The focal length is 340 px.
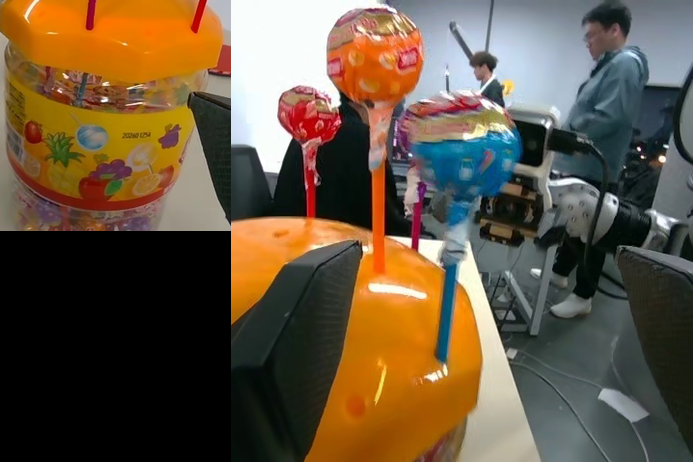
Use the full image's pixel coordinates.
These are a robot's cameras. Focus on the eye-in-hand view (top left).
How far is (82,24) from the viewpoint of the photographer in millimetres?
156

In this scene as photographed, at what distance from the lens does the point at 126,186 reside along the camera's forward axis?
0.684 ft

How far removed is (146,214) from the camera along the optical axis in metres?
0.243

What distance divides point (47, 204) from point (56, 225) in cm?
1.9

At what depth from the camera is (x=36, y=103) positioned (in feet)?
0.603

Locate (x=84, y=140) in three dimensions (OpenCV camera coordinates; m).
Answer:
(-0.017, 0.013, 0.186)

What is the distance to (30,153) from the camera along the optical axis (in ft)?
0.678

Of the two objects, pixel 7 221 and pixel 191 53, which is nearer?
pixel 191 53

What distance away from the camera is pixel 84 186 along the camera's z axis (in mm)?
205

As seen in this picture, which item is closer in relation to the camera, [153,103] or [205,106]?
[205,106]

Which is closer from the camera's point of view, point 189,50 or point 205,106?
point 205,106

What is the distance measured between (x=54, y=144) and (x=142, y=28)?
0.082 m

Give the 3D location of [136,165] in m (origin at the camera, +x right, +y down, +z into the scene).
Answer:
(0.011, 0.028, 0.200)

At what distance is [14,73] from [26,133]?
0.038 m

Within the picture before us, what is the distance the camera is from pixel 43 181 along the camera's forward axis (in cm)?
21.2

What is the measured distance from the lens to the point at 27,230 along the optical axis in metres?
0.262

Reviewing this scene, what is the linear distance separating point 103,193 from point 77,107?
2.43 inches
